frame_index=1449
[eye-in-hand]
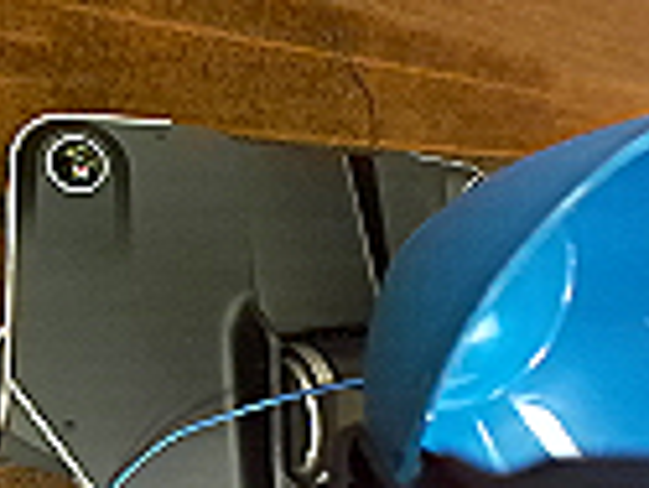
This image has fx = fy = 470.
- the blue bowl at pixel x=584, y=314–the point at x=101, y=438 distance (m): 0.377
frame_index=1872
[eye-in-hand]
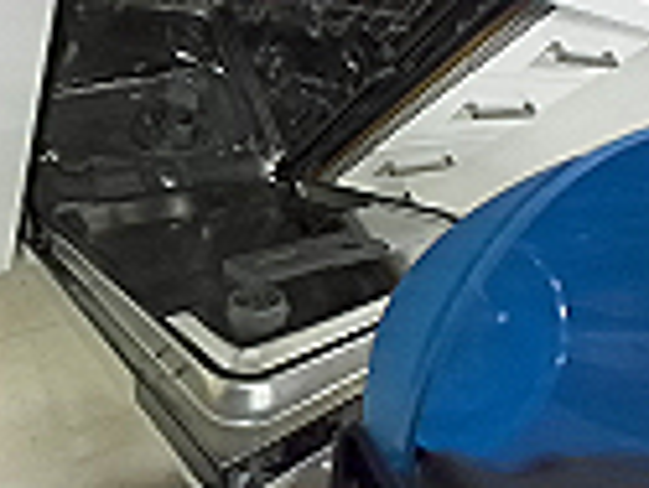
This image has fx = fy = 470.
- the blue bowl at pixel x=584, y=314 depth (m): 0.220
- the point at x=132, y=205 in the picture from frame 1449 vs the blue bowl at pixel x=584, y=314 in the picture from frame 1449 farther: point at x=132, y=205 in the picture from frame 1449
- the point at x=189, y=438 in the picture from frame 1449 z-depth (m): 0.411
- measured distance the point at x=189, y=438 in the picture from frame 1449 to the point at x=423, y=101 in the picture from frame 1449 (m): 0.895
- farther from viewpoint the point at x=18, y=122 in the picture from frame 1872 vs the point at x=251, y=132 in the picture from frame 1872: point at x=251, y=132 in the picture from frame 1872
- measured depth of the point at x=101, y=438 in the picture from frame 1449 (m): 0.387
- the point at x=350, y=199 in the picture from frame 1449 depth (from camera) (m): 0.637
